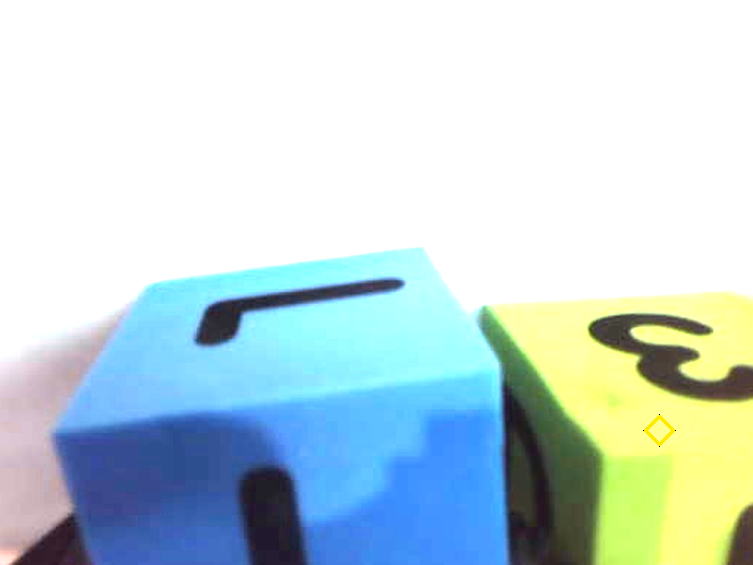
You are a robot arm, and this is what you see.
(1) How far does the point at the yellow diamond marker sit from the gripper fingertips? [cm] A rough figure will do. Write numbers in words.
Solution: Five centimetres.
